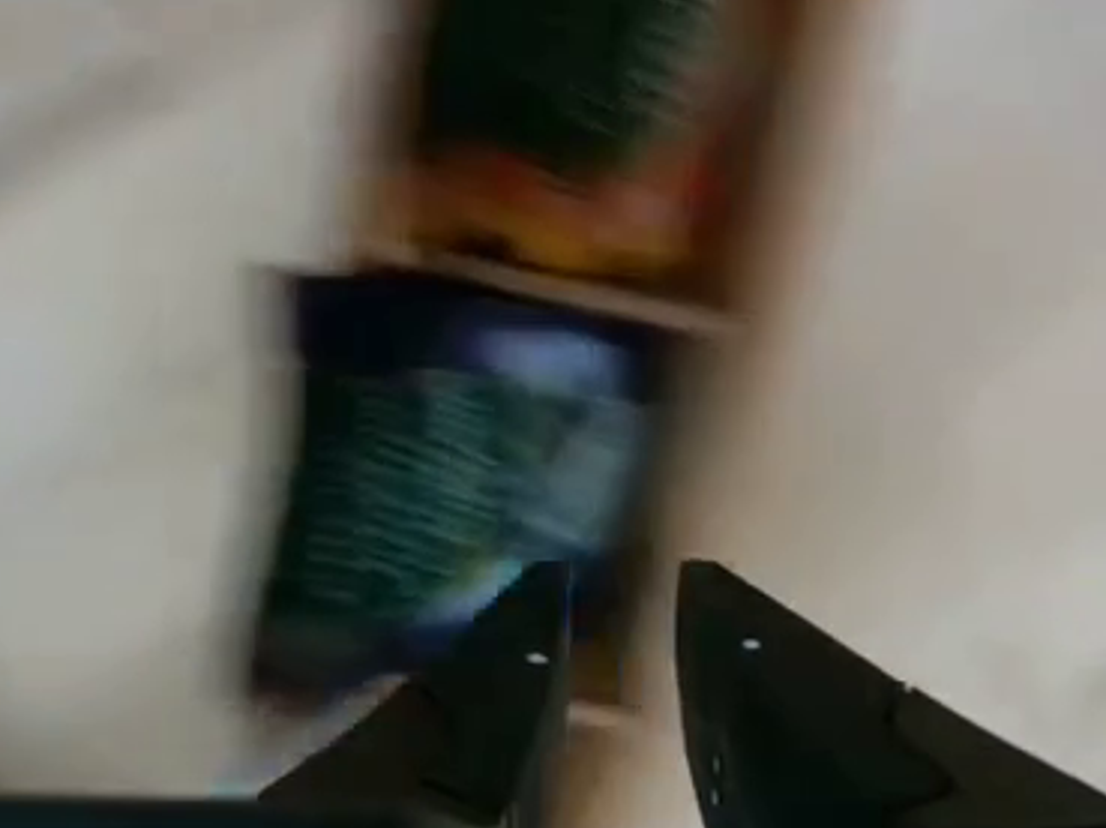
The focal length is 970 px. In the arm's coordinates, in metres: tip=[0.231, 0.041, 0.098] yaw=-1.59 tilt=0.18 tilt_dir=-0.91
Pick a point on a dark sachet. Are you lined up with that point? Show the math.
Dark sachet: at (454, 502)
Spot straight below the gripper: (516, 466)
Gap right in the image ≈ -0.012 m
Gap up in the image ≈ -0.006 m
Image right, in the arm's axes = (cos(yaw), sin(yaw)) = (cos(-1.59), sin(-1.59)) = (-0.019, -1.000)
Image up, in the arm's axes = (-sin(yaw), cos(yaw)) = (1.000, -0.019)
Move = gap right × image right + gap up × image up = -0.012 × (-0.019, -1.000) + (-0.006) × (1.000, -0.019) = (-0.006, 0.012) m
New position = tip + move = (0.231, 0.041) + (-0.006, 0.012) = (0.225, 0.053) m
Length of the move = √((-0.006)² + 0.012²) = 0.013 m
Lined up (within 0.02 m)? 0.013 < 0.02, so yes
